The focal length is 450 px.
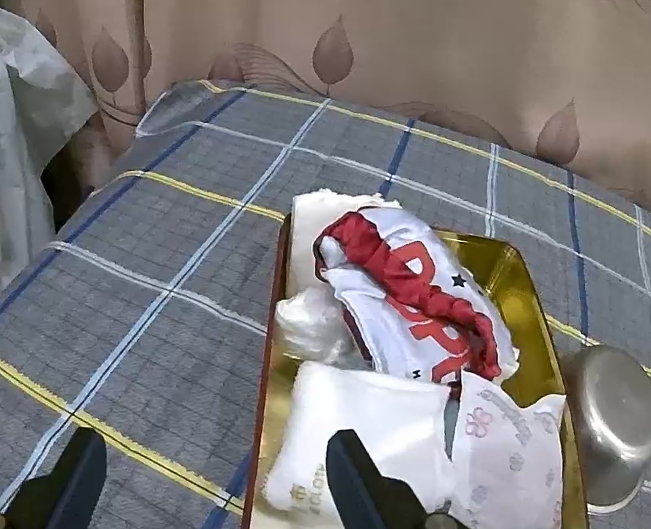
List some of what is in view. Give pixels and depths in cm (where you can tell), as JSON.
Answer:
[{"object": "upturned steel bowl", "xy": [611, 417]}, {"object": "red-and-white garment", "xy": [413, 293], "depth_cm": 23.3}, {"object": "flower-print packet", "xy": [509, 469], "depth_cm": 17.9}, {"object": "folded white cloth", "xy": [362, 432]}]

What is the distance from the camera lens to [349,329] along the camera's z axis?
9.14 inches

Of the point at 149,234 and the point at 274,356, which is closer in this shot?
the point at 274,356

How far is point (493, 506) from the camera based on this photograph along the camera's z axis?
16.8 centimetres

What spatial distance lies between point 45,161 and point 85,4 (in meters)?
0.433

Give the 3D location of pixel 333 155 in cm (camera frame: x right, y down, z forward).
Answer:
(1.2, -11.0, 45.1)

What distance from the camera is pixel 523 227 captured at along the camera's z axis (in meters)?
0.419

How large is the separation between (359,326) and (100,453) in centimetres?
14.3

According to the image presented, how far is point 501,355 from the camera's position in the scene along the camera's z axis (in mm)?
225

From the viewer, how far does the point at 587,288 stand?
37.6cm

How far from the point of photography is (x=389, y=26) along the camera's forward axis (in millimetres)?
470

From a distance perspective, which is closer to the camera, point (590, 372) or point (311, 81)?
point (590, 372)

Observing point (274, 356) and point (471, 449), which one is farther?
point (274, 356)

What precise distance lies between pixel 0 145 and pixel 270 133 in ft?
1.547

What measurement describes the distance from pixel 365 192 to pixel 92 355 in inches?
10.75

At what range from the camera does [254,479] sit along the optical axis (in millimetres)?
173

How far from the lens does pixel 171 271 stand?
0.312 meters

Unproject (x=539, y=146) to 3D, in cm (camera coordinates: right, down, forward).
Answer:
(27.0, -14.7, 50.0)
